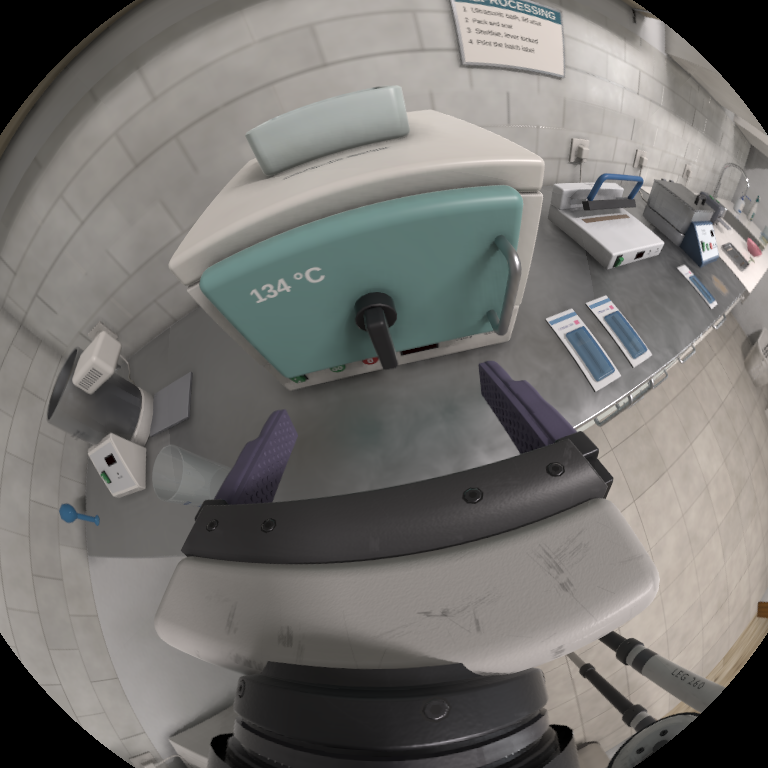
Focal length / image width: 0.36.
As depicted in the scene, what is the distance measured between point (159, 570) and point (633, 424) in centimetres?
217.4

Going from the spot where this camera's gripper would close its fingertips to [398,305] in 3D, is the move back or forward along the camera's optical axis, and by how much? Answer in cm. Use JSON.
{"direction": "forward", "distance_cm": 8.6}

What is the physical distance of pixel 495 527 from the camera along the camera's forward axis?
0.151ft

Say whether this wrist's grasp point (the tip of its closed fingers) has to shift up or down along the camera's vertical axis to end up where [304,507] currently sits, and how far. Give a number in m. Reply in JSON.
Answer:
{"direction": "down", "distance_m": 0.021}

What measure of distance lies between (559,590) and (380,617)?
0.098 feet

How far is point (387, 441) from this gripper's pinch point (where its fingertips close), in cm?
20.6

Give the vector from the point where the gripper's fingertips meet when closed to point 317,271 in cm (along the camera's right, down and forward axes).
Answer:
(-4.9, -9.5, 4.0)

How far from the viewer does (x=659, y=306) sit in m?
0.339

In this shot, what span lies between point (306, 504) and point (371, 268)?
0.179 m

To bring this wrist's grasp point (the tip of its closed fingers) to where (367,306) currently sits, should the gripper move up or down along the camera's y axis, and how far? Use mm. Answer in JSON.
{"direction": "up", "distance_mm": 71}

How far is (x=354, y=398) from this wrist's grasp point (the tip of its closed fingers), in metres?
0.237

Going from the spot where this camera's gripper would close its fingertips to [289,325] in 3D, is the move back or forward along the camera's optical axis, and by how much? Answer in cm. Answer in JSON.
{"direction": "forward", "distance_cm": 8.6}

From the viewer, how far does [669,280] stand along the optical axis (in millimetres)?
357

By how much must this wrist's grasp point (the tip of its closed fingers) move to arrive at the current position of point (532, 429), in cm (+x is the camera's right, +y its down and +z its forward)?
(5.3, 0.6, -6.6)

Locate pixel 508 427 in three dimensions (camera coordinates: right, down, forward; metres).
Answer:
(0.054, 0.019, 0.111)

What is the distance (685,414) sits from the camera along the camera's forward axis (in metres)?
0.924

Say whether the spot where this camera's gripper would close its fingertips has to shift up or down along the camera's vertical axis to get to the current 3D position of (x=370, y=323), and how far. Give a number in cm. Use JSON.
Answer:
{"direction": "up", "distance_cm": 5.6}

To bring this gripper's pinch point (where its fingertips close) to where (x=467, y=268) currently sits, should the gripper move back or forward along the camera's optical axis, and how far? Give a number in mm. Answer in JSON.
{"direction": "forward", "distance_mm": 55}

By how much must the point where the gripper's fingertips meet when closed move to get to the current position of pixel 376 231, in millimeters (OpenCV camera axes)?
(-4, -115, 17)

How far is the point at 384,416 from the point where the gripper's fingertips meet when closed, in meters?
0.215
